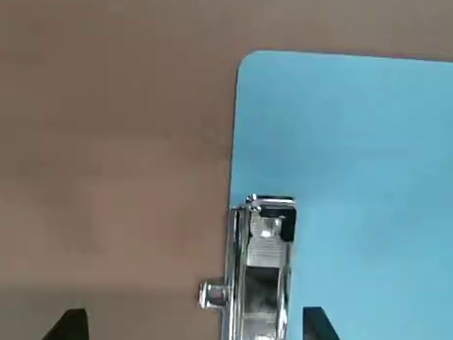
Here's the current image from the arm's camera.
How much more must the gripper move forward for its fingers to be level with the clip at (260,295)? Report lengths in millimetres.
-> 15 millimetres
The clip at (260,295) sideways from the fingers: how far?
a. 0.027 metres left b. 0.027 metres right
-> b. 0.027 metres right
